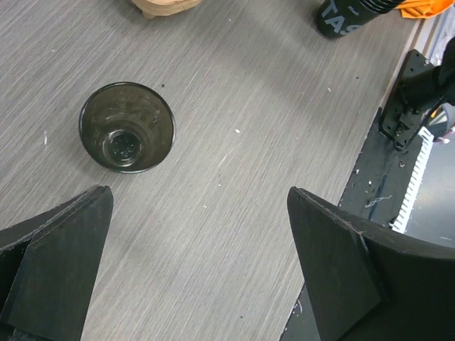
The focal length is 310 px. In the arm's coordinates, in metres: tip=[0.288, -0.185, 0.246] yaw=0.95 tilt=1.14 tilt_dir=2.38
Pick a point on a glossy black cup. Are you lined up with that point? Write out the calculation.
Glossy black cup: at (126, 120)
Spot straight below the gripper: (145, 215)
Gap right in the image ≈ -0.029 m
Gap up in the image ≈ 0.111 m
Image right, in the arm's axes = (cos(yaw), sin(yaw)) = (cos(0.95), sin(0.95)) = (0.582, 0.813)
Image up, in the arm's axes = (-sin(yaw), cos(yaw)) = (-0.813, 0.582)
Move = gap right × image right + gap up × image up = -0.029 × (0.582, 0.813) + 0.111 × (-0.813, 0.582) = (-0.107, 0.041) m
Target = tip + move = (0.288, -0.185) + (-0.107, 0.041) = (0.181, -0.144) m
Distance to move = √((-0.107)² + 0.041²) = 0.115 m
Lined up (within 0.02 m)? 0.115 ≥ 0.02, so no
